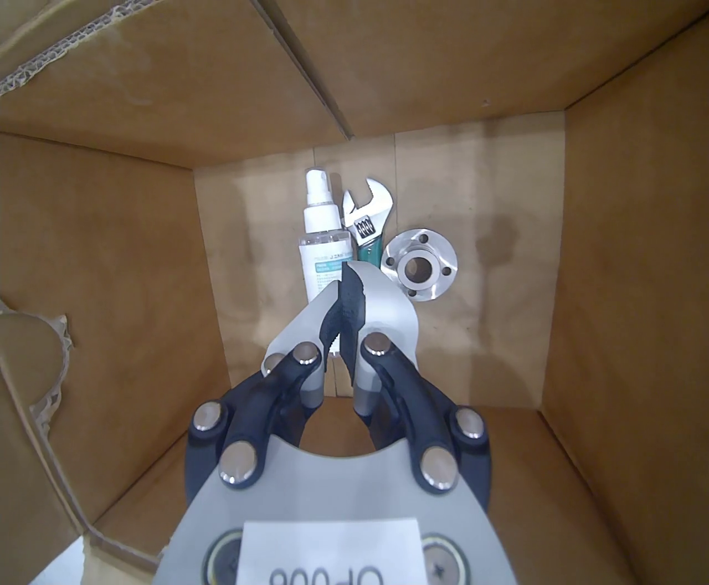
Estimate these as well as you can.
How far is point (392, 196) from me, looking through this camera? 0.203 metres
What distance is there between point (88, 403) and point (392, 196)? 0.245 metres
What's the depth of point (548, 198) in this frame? 0.176 metres
